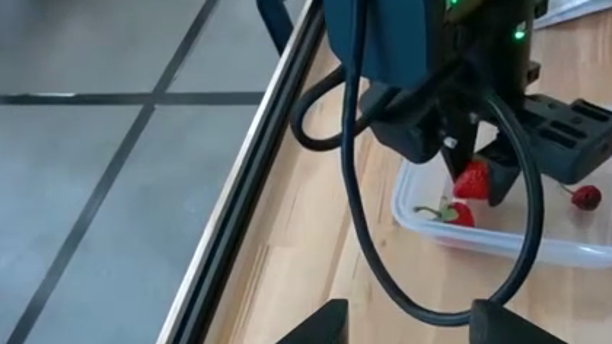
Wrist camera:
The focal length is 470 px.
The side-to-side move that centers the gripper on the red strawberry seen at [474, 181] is 6.2 cm right.
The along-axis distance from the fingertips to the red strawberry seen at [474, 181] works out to 24.7 cm.
